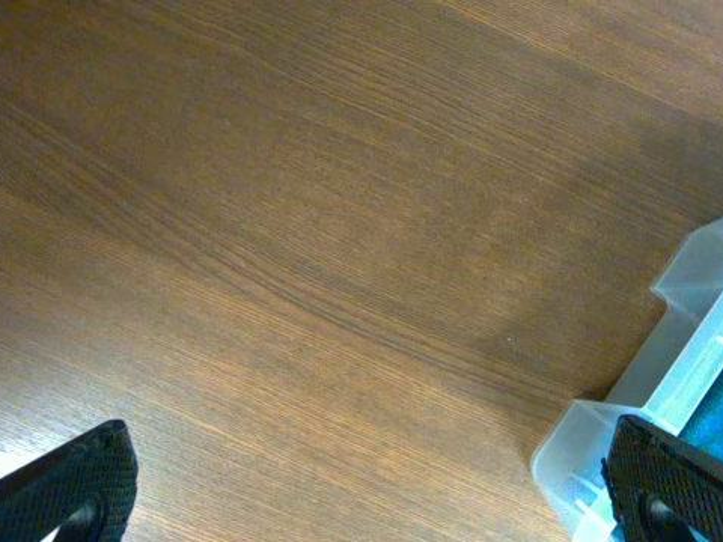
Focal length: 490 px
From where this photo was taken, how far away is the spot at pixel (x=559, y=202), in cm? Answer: 37.6 cm
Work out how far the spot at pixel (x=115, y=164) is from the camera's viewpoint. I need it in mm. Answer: 385 mm
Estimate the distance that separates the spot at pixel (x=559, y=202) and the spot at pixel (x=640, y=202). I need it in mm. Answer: 65 mm
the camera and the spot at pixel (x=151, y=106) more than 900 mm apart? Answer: no
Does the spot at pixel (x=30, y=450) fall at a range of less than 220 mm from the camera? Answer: no
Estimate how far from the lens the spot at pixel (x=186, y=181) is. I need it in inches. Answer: 15.1 in
